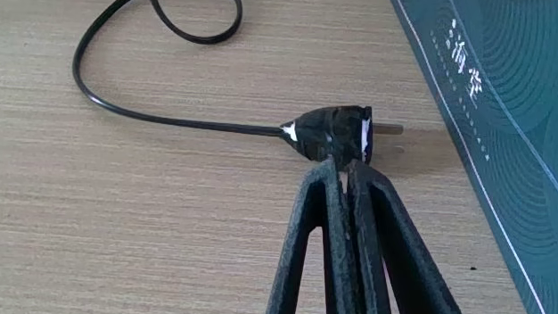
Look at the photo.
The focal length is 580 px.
The depth of the black lamp plug near (333, 132) is 27.1 centimeters.
distance from pixel (162, 55) to pixel (88, 45) is roughly 4.5 centimeters
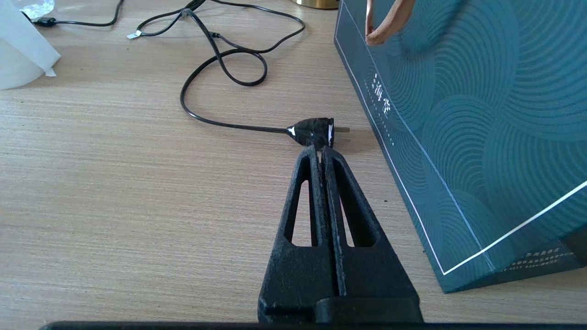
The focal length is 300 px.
The depth of pixel (146, 134) is 29.2 centimeters.
distance from pixel (114, 23) to the teal bag near (481, 115) is roughly 46.2 centimeters
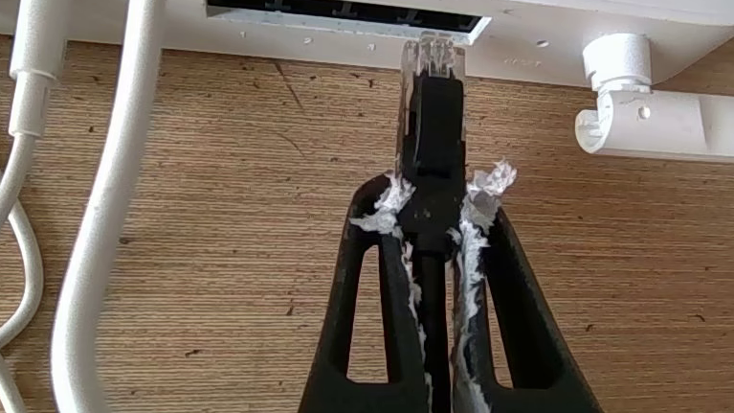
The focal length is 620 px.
The depth of pixel (199, 68) is 13.4 centimeters.
distance from pixel (635, 378) to pixel (144, 404) is roughly 10.5 centimeters
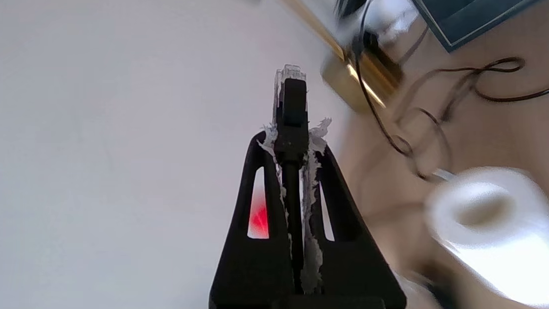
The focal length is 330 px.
The depth of pixel (50, 41) is 37.7 centimeters.
distance from pixel (337, 124) to pixel (376, 83) is roughly 10.8 centimeters
